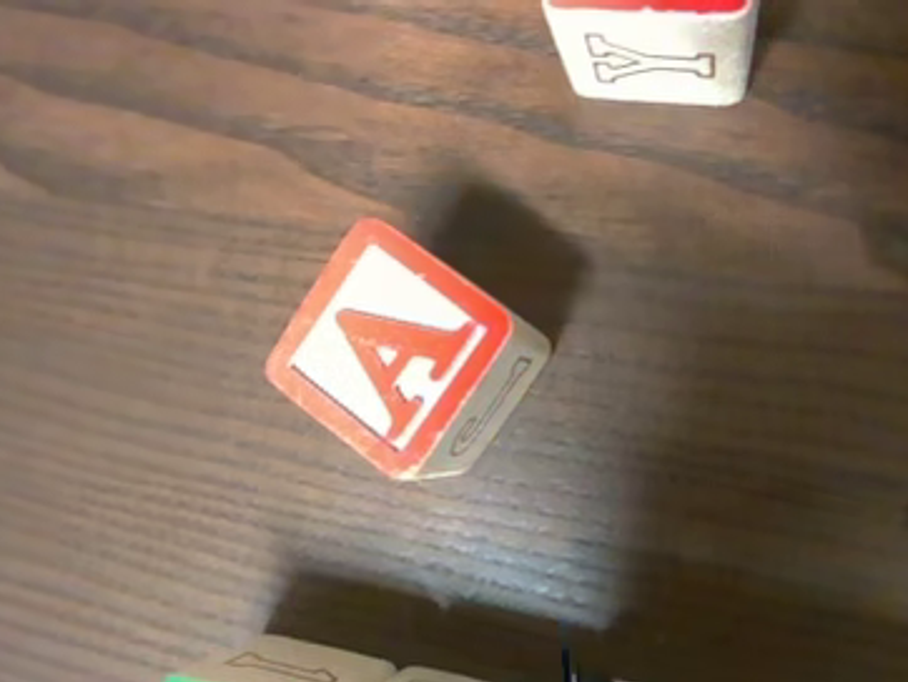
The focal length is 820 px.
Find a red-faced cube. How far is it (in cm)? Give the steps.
Pixel: (660, 51)
Opposite edges: (560, 52), (751, 52)
Apparent span = 751 - 560 = 191 px
True span ≈ 3.0 cm
Distance = focal length · true span / apparent span = 820 · 3.0 / 191 = 12.9 cm
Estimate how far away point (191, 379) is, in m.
0.16
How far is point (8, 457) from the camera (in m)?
0.17
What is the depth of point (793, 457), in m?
0.14
